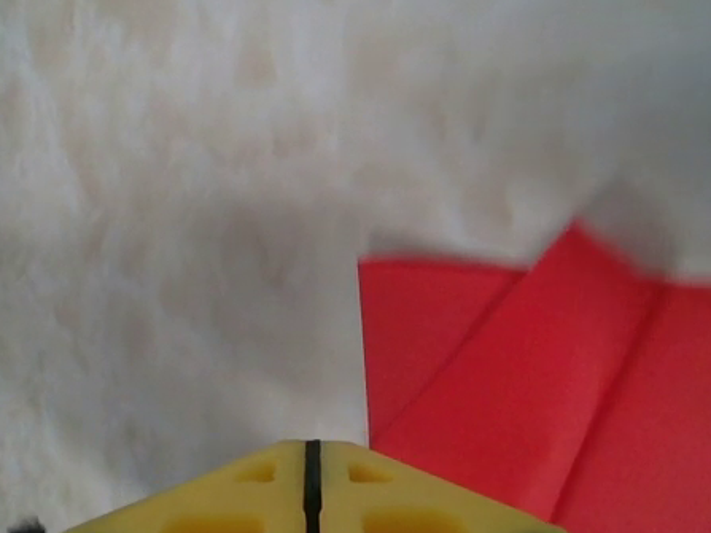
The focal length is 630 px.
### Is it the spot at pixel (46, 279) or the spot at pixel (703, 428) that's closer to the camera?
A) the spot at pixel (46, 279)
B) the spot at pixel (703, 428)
B)

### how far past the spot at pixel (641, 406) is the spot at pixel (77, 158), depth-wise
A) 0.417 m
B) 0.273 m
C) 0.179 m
C)

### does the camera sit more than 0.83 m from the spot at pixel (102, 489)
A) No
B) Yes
A)

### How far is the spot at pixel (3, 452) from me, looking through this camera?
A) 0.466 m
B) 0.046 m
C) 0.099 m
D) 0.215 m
A)

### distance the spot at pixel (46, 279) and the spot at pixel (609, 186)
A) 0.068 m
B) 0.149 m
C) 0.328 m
C)

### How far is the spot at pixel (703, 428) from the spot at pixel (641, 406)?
0.011 m.

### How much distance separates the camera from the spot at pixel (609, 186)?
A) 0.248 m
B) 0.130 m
B)

